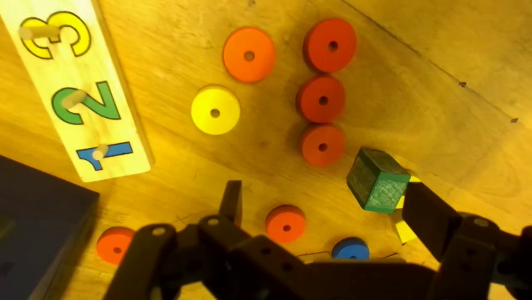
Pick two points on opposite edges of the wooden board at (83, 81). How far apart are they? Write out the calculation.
Physical span ≈ 5.7 cm
Edges: (40, 98), (119, 68)
Span in pixels = √((119 − 40)² + (98 − 68)²) = 85 px
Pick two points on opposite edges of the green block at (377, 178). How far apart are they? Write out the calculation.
Physical span ≈ 5.1 cm
Edges: (364, 209), (388, 155)
Span in pixels = √((388 − 364)² + (209 − 155)²) = 59 px
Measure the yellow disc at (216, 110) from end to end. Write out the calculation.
Physical span ≈ 3.6 cm
Edges: (191, 110), (240, 110)
Span in pixels = 240 − 191 = 49 px
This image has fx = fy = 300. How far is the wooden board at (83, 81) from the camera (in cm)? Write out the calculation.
Distance from the camera = focal length × physical span ÷ span in pixels = 300 × 5.7 ÷ 85 = 20.1 cm
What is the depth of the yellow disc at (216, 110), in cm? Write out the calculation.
Distance from the camera = focal length × physical span ÷ span in pixels = 300 × 3.6 ÷ 49 = 22.0 cm
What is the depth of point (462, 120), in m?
0.264
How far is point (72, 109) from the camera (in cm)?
21.2
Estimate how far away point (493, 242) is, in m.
0.101
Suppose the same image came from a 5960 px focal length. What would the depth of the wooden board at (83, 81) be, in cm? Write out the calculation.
Distance from the camera = focal length × physical span ÷ span in pixels = 5960 × 5.7 ÷ 85 = 399.7 cm
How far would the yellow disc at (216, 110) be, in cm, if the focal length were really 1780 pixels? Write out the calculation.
Distance from the camera = focal length × physical span ÷ span in pixels = 1780 × 3.6 ÷ 49 = 130.8 cm
